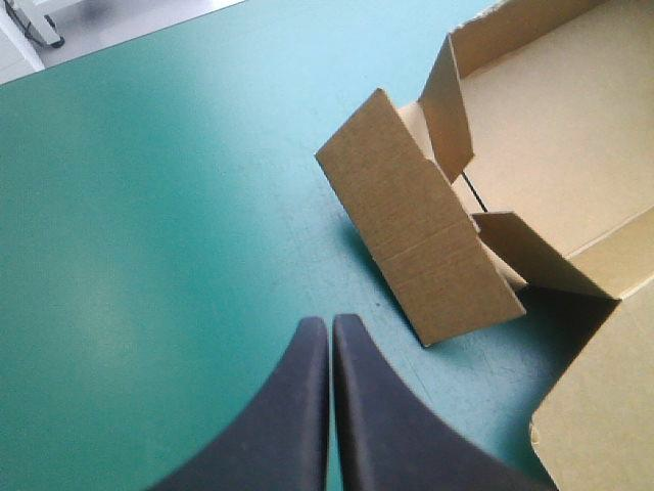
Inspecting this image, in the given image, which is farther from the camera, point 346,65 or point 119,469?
point 346,65

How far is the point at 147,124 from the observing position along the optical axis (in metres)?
0.565

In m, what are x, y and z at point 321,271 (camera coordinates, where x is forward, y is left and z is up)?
(0.452, 0.001, -0.046)

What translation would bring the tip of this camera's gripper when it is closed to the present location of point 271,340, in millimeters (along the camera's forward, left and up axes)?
(307, 45, -70)

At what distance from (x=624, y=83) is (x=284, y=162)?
32.5 centimetres

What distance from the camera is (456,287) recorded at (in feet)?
1.201

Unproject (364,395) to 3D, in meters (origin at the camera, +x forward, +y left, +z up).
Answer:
(0.082, -0.007, -0.028)

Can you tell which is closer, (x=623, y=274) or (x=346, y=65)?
(x=623, y=274)

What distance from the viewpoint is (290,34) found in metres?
0.611

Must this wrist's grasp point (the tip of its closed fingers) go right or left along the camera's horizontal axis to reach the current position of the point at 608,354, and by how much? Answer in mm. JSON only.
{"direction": "right", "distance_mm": 171}

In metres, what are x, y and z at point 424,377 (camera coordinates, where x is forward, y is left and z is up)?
(0.396, -0.079, -0.123)

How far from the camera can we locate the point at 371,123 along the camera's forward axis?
36.5 centimetres

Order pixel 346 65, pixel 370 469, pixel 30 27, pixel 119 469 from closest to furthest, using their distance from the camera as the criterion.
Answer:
1. pixel 370 469
2. pixel 119 469
3. pixel 346 65
4. pixel 30 27

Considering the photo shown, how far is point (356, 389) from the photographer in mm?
84

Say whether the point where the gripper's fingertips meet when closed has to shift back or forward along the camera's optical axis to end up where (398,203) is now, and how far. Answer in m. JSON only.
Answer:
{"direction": "forward", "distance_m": 0.253}

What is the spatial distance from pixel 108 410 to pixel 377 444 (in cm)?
41.0

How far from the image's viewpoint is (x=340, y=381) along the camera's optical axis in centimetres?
9.2

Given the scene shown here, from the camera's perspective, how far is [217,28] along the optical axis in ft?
2.073

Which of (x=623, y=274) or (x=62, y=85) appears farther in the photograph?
(x=62, y=85)

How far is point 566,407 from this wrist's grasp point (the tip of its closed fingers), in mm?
248

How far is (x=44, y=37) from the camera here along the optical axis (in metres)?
1.712

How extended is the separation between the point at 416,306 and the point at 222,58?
0.383 meters

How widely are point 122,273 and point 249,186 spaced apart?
0.145 meters

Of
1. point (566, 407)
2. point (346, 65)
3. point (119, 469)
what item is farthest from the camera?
point (346, 65)

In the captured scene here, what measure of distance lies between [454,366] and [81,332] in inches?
12.64

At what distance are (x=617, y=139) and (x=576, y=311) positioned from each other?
0.545 ft

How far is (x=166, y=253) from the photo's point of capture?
480 mm
